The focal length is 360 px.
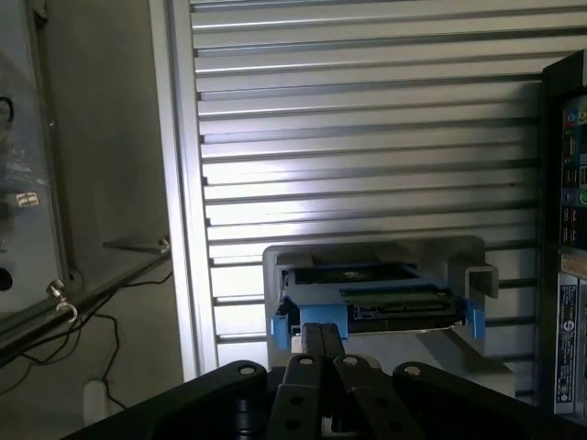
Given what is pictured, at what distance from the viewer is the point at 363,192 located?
1.140 feet

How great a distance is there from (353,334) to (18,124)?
119.9cm

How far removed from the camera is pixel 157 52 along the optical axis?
0.34 meters

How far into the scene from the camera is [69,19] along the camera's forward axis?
1.13 meters

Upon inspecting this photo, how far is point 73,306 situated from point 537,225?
1.722 feet

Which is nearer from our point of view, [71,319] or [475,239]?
[475,239]

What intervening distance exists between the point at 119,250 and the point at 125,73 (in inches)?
22.48

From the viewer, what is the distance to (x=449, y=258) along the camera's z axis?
0.35 metres

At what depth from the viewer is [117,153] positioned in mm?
1162

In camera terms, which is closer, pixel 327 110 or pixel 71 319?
pixel 327 110

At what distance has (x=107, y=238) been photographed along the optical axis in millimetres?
1189

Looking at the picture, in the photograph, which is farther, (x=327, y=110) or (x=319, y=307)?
(x=327, y=110)

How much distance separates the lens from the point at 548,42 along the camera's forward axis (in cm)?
33.1

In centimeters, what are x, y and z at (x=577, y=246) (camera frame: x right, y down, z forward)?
(24.9, 1.9, 31.3)

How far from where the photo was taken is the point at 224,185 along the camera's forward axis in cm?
34.9

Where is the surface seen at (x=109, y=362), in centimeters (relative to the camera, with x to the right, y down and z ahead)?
(-63.0, 47.6, 122.9)

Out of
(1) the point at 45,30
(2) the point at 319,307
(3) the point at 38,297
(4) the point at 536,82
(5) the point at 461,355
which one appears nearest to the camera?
(2) the point at 319,307

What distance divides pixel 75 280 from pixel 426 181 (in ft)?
3.90

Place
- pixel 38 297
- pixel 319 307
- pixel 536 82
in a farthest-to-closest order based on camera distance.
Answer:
pixel 38 297 > pixel 536 82 > pixel 319 307

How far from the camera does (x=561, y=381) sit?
0.35m

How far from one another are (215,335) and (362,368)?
287 mm

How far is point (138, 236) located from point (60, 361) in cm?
52.8

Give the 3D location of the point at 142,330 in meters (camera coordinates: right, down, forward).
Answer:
(-0.509, 0.360, 1.215)
